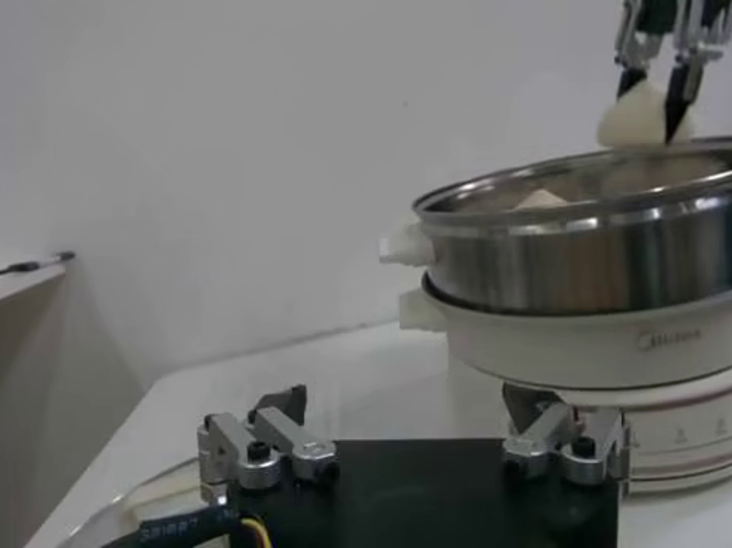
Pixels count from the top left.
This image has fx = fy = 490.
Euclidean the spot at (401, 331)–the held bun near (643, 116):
435 mm.
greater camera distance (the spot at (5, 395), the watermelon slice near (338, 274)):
Not visible.
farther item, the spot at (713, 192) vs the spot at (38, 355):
The spot at (38, 355).
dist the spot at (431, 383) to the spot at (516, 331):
265 mm.
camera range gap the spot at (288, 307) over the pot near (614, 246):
505 mm.
